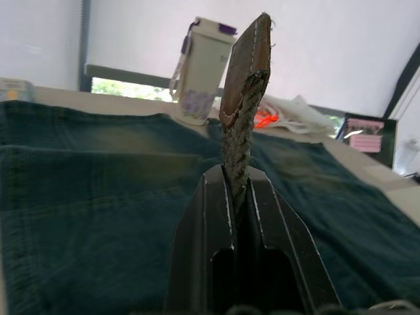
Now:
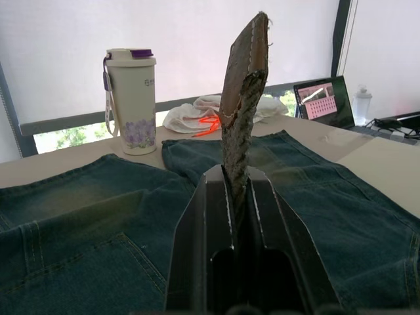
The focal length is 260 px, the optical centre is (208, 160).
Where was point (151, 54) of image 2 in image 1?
[235, 33]
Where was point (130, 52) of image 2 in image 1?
[218, 24]
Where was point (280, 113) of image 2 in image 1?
[327, 133]
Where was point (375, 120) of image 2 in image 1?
[415, 174]
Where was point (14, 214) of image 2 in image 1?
[77, 134]
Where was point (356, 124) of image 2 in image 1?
[393, 172]
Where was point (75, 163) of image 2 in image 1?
[132, 111]
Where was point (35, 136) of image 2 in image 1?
[94, 78]
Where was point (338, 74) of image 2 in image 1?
[392, 117]
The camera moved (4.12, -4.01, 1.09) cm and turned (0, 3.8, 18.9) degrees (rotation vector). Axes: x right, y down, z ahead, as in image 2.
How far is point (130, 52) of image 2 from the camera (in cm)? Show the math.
Same point in image 1: (218, 24)
Lens distortion: small
Without the rotation = (218, 24) rotated by (0, -3.8, -18.9) degrees = (156, 30)
Parallax in x = 156 - 130 = 26 px
Pixels from centre = 156 - 208 = -52 px
Depth = (focal length * move right - pixels from centre * move ahead) / parallax = (260 * 4.12 - (-52) * 1.09) / 26 = (1071.2 - (-56.68)) / 26 = 1127.88 / 26 = 43.4 cm
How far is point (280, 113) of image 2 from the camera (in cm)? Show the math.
Same point in image 1: (327, 133)
Lens distortion: small
Without the rotation = (327, 133) rotated by (0, -3.8, -18.9) degrees = (292, 100)
Parallax in y = 100 - 113 = -13 px
Pixels from centre = 100 - 160 = -60 px
Depth = (focal length * move down - pixels from centre * move ahead) / parallax = (260 * (-4.01) - (-60) * 1.09) / (-13) = (-1042.6 - (-65.4)) / (-13) = -977.2 / (-13) = 75.2 cm
